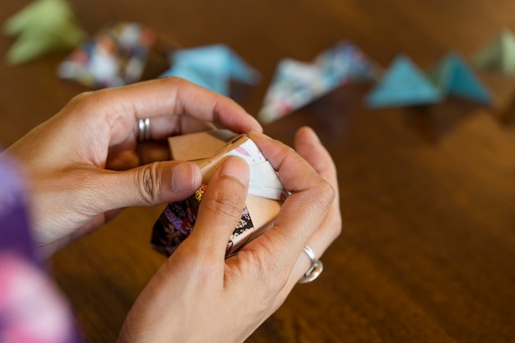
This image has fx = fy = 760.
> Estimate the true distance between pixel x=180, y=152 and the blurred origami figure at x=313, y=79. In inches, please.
8.2 inches.
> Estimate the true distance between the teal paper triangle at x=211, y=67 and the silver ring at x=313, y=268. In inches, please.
8.9 inches.
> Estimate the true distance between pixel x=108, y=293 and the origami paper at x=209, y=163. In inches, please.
4.5 inches.
